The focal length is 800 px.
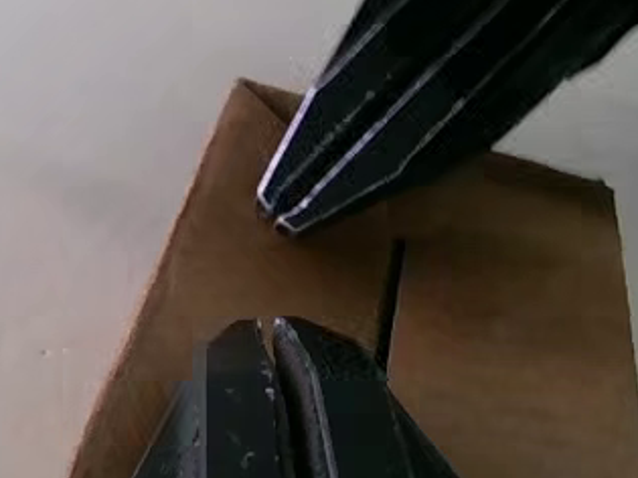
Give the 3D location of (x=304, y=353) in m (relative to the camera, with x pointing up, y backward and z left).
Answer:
(-0.012, -0.082, 0.002)

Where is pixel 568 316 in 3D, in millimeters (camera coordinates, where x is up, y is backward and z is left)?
(-12, -124, -36)

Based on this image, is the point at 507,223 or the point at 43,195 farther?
the point at 43,195

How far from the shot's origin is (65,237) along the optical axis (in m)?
0.18

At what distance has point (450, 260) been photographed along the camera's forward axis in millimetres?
125

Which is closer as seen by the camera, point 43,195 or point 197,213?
point 197,213

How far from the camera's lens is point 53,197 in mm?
185

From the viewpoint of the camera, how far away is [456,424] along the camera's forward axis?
10.7cm

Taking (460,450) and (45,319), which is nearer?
(460,450)

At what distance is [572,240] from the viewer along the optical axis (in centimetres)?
13.4

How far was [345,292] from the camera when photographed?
0.382 feet

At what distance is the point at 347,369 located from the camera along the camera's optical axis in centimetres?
7.8

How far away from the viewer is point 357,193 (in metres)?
0.12

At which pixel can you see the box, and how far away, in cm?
(515, 466), 10.5 cm

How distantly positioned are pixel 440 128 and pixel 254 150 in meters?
0.03
